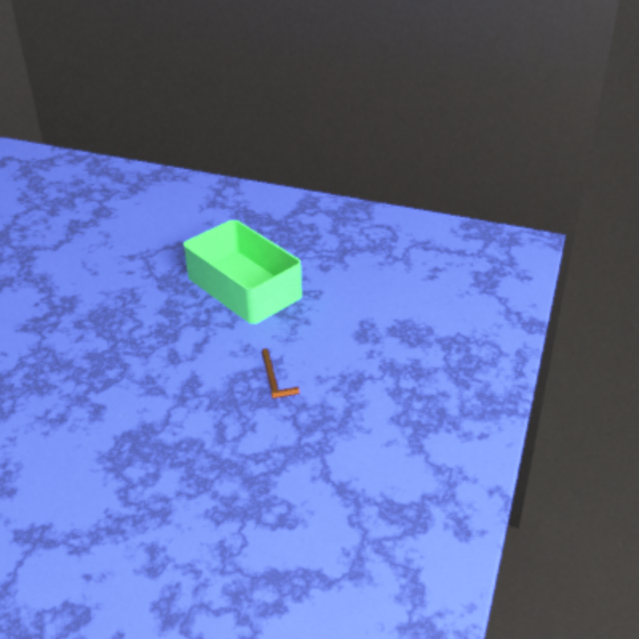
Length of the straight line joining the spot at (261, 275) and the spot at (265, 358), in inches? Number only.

5.0

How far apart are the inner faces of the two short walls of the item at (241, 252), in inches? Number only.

4.0

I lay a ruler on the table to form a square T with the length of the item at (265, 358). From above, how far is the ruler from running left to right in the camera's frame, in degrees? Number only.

12

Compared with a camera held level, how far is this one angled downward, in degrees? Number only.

40

